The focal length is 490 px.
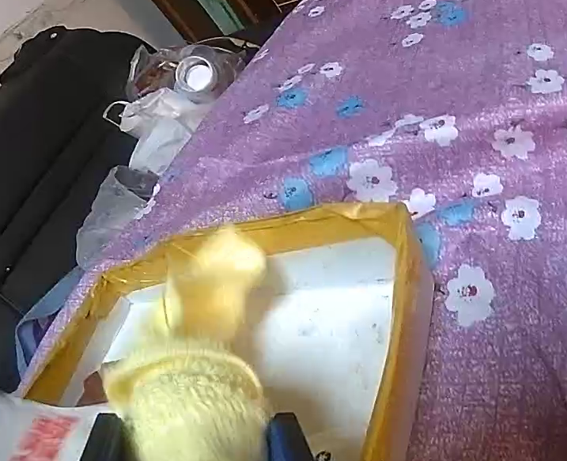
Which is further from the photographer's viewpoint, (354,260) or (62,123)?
(62,123)

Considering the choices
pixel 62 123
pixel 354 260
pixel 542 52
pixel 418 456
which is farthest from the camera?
pixel 62 123

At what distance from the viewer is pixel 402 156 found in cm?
22.8

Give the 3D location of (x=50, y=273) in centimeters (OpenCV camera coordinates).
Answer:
(-51.1, 8.8, 98.2)

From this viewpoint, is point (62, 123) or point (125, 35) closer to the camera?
point (62, 123)

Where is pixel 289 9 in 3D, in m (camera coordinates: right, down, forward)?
(0.038, -0.644, 1.322)

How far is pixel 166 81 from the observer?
108.4 centimetres

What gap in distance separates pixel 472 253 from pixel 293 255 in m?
0.078

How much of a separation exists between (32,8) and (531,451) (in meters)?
1.685

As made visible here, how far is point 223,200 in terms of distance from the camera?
30.8 centimetres

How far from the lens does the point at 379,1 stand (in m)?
0.433

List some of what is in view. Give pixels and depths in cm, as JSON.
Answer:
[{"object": "yellow towel", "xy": [190, 440], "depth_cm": 10.9}]

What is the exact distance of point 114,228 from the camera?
2.815 feet

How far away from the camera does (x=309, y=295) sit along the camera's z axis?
0.726ft

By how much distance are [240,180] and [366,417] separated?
19.3 cm

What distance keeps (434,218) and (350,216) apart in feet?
0.181

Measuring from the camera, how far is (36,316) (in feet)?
3.039

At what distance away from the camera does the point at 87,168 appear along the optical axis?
3.696 ft
